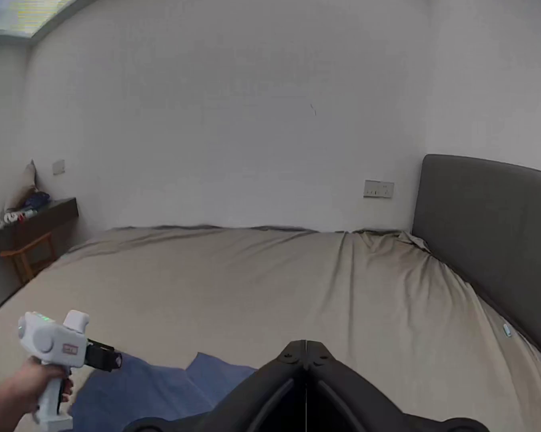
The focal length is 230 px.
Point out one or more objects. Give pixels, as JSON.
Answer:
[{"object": "dark shelf", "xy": [31, 221]}]

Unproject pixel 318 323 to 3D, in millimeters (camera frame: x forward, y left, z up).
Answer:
(533, -121, -279)

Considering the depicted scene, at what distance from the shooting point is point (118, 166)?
1203mm

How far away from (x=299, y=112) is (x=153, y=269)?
98.8 cm

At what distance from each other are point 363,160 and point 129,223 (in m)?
1.449

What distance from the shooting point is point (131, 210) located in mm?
1277

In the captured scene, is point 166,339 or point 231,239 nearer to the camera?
point 166,339

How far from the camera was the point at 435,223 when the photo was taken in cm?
93.8

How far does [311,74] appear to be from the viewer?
103.7 cm

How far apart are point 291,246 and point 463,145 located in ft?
3.318

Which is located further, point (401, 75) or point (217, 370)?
point (401, 75)

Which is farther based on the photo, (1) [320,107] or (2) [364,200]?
(2) [364,200]

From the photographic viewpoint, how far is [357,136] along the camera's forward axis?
1108 millimetres

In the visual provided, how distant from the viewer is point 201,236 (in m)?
1.159

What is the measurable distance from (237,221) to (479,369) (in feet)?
4.036

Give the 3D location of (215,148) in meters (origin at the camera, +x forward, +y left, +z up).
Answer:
(1.166, 0.292, 0.357)

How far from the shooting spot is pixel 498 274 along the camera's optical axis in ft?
1.605

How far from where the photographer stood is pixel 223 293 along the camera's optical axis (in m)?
0.678
